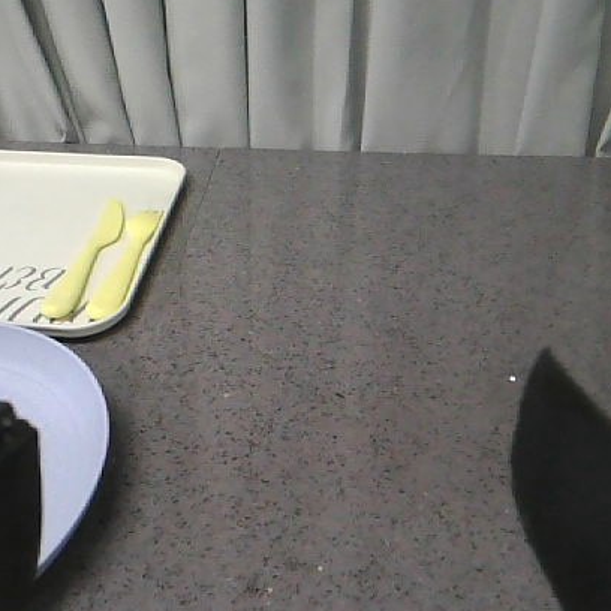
| lateral gap to the pale yellow spoon-like utensil at 66,292 | 13.9 centimetres to the left |
| fingertips to the pale yellow spoon-like utensil at 66,292 along approach axis | 37.5 centimetres |
